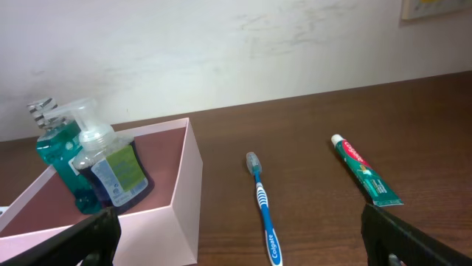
[request] How should the gripper move sideways to get away from the toothpaste tube at (384, 198): to the left or to the right?
[reply] Left.
[request] would the gripper's fingertips end up beyond the blue toothbrush at (253, 162) after going 22 in forward? Write 1 for yes and 0 for no.
[reply] 1
[request] To back the gripper away from the blue toothbrush at (253, 162) along the image's horizontal axis, should it move left or right?
[reply] Left.
